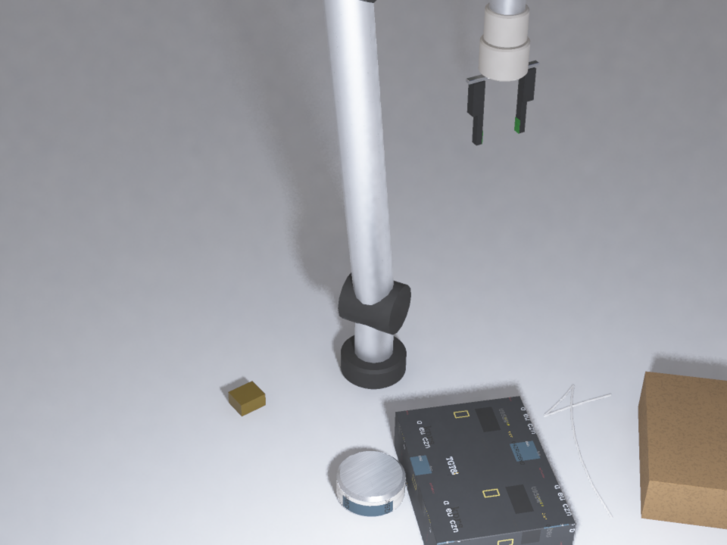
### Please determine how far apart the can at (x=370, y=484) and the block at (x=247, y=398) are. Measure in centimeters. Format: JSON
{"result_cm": 23}

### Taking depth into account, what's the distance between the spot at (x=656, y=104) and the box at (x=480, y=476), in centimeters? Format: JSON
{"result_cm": 111}

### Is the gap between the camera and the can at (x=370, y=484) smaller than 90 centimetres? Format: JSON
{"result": false}

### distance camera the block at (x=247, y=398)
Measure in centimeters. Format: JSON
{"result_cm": 161}

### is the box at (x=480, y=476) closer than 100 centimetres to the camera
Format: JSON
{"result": false}

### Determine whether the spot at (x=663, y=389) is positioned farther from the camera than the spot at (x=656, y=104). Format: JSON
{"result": false}

